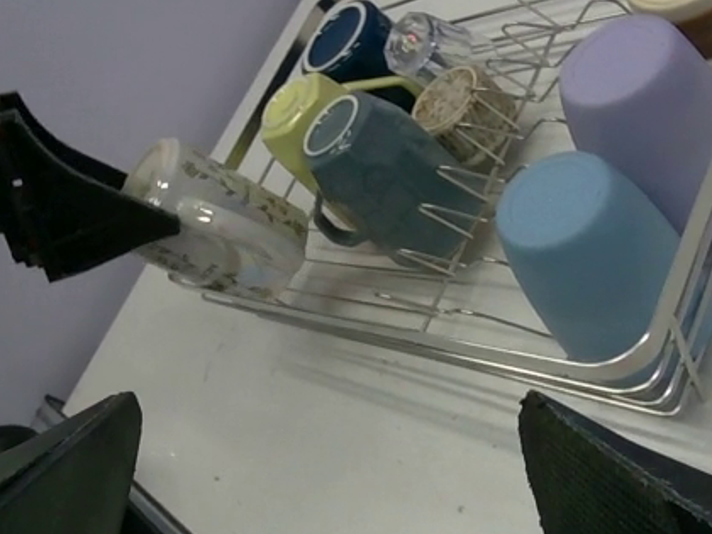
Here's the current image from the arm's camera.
Q: Does nudging the dark blue cup located at (344, 50) toward the left edge of the picture mean closing in on the light blue cup located at (589, 244) sideways?
A: No
Q: In a swap of the light blue cup located at (589, 244) and the yellow-green cup located at (292, 109), is the yellow-green cup located at (292, 109)'s trip across the image toward the left or right?
A: Right
Q: If this photo were rotated 180 degrees, which would then sit nearer the bottom edge, the yellow-green cup located at (292, 109) or the light blue cup located at (589, 244)?
A: The yellow-green cup
